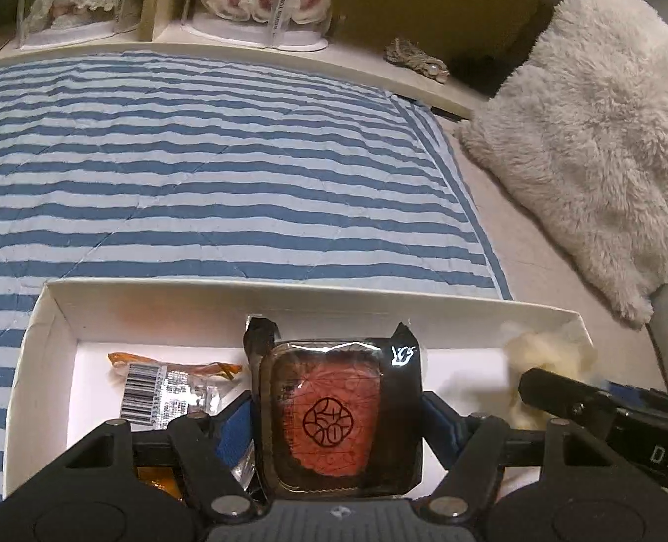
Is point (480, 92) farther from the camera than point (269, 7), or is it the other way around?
point (480, 92)
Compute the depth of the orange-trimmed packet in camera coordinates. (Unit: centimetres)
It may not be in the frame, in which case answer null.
12.8 centimetres
